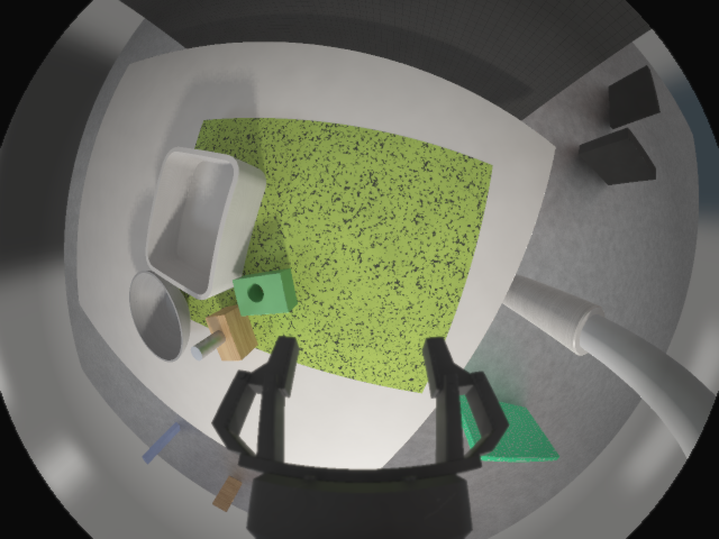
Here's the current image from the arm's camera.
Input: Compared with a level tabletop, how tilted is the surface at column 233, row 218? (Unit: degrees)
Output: 90
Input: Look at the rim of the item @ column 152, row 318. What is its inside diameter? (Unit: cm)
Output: 14.3
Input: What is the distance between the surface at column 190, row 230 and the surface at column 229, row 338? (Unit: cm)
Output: 17.6
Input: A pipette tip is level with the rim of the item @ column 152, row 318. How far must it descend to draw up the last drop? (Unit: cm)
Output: 5.9
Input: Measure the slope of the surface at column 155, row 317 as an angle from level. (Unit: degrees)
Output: 48
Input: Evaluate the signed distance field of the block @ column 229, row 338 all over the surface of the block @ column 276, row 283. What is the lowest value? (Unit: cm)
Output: 1.3
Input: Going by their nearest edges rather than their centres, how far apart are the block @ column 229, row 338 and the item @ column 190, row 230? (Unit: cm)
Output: 2.6
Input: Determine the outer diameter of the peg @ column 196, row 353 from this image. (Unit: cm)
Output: 1.8
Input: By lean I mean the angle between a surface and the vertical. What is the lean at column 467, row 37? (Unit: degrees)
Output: 0
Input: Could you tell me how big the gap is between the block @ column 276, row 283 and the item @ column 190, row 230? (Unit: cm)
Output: 0.6
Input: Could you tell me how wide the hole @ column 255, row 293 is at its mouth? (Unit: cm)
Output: 2.4
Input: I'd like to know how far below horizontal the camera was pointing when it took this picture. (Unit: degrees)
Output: 79
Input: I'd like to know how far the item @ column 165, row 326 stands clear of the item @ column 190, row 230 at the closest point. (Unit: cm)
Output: 0.7
